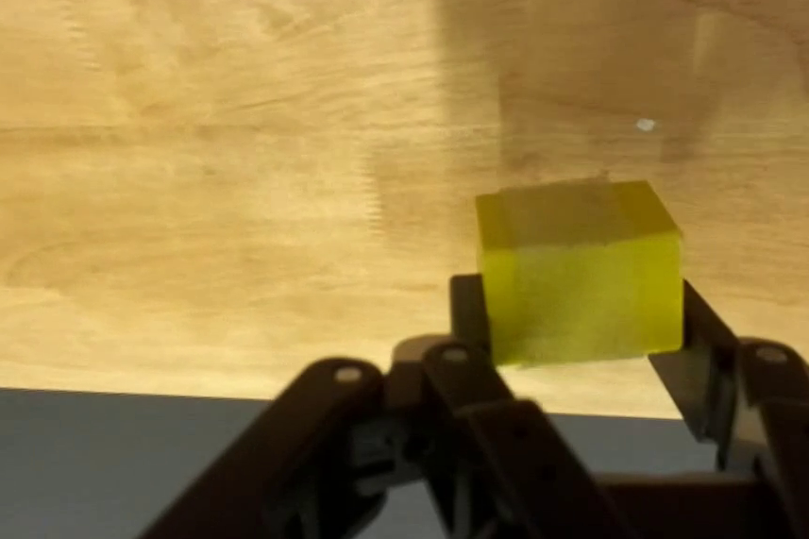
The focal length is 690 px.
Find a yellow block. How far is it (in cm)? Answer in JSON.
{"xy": [589, 300], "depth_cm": 14.4}
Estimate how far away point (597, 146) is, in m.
0.21
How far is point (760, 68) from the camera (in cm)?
19.1
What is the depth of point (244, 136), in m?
0.23
